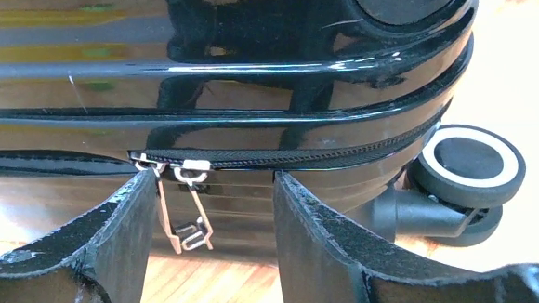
how far forward along the gripper's pointing direction is the black caster wheel at (467, 168) relative to the finger tips
[A] 1.3 inches
[B] 6.5 inches
[C] 2.2 inches
[D] 3.7 inches
A

What is the lateral distance, with direction, from the gripper tips to the black caster wheel at (467, 168)?
[A] left: 5.0 inches
[B] right: 5.0 inches
B

